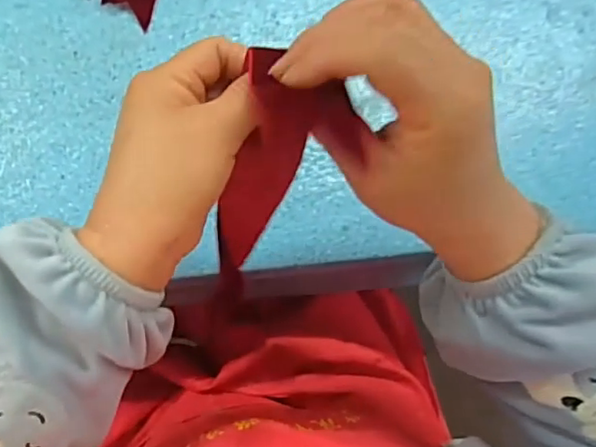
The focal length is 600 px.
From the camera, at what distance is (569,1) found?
1.610ft

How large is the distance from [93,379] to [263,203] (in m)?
0.125

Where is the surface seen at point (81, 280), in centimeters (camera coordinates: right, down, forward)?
(-9.3, 2.4, 24.4)

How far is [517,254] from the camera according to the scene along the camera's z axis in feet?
0.987

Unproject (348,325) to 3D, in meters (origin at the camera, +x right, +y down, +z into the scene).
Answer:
(0.036, 0.083, 0.499)

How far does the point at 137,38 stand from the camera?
43.1 centimetres

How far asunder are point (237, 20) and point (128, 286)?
0.262 metres

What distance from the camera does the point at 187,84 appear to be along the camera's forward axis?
0.903ft

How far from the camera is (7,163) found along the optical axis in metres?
0.396

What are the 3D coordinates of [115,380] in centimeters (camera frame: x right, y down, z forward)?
(-8.6, 7.4, 26.9)

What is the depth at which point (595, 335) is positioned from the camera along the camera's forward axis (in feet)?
0.990

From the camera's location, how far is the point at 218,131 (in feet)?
0.858

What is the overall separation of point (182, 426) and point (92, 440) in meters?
0.179

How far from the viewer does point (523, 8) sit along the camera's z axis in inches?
19.03

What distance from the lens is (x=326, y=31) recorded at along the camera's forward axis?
256mm

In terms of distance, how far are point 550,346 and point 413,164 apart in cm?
11.4

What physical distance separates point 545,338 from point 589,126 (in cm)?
22.5
